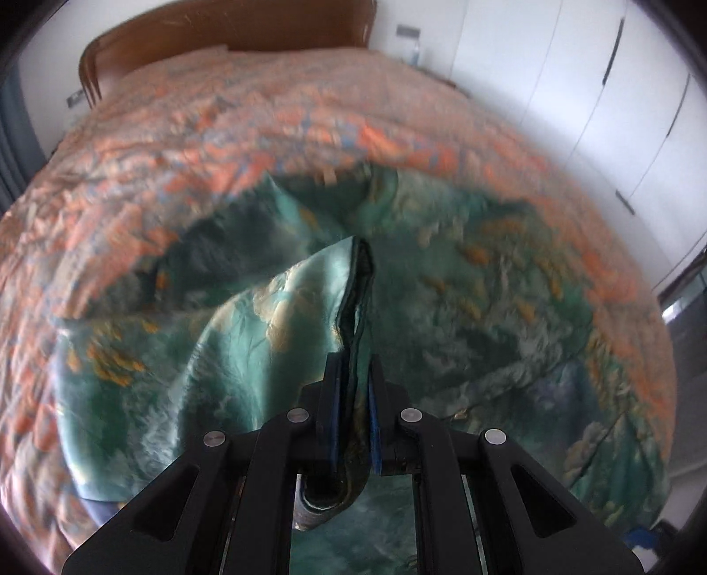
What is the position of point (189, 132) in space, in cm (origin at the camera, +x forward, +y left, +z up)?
(46.5, 37.2, 37.0)

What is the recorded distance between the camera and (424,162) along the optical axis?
394mm

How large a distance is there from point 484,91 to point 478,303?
2016mm

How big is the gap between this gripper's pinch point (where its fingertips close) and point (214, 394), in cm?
9.3

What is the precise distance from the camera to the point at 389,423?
7.3 cm

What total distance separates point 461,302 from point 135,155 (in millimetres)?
637

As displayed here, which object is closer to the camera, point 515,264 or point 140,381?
point 140,381

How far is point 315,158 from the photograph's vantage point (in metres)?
0.37

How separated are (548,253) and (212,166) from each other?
18.20 inches

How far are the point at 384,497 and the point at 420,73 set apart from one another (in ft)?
4.38

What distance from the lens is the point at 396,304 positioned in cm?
21.3

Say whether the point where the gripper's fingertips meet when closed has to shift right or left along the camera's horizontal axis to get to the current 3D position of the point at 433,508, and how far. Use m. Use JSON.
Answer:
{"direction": "right", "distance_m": 0.017}

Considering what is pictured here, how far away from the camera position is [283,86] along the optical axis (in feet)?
2.08

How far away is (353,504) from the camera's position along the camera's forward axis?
143 millimetres

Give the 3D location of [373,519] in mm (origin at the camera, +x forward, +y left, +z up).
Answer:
(136, -16, -154)

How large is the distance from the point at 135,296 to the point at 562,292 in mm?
423

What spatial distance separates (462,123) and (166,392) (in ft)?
2.37

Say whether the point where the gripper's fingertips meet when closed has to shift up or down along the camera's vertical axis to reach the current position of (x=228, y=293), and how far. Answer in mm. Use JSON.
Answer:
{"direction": "up", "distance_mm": 34}

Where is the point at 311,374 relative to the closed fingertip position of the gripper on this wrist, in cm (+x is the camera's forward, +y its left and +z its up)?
(-0.9, 1.8, -0.3)

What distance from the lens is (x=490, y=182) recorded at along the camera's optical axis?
0.39 meters

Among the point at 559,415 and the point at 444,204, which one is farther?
the point at 444,204

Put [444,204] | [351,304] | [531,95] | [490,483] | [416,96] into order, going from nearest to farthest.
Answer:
[490,483], [351,304], [444,204], [416,96], [531,95]

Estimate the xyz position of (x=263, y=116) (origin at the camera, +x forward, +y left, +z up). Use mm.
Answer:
(474, 188, 380)

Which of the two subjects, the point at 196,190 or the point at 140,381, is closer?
the point at 140,381

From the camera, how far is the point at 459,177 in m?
0.39

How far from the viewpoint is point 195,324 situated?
0.20 m

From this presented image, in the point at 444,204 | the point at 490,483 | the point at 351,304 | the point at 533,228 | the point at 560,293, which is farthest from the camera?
the point at 444,204
